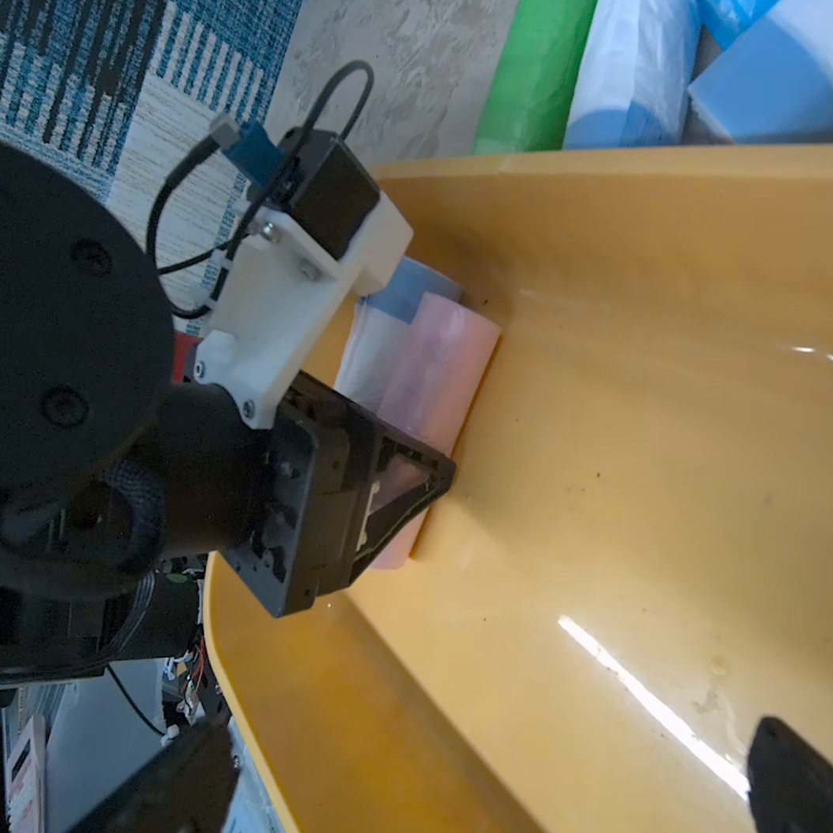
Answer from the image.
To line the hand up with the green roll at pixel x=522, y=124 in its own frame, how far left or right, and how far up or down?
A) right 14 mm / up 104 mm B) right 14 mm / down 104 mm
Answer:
A
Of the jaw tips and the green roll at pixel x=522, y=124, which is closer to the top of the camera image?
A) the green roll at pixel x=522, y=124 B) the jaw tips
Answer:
A
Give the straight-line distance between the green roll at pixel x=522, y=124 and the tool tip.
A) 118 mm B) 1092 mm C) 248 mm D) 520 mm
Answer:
C
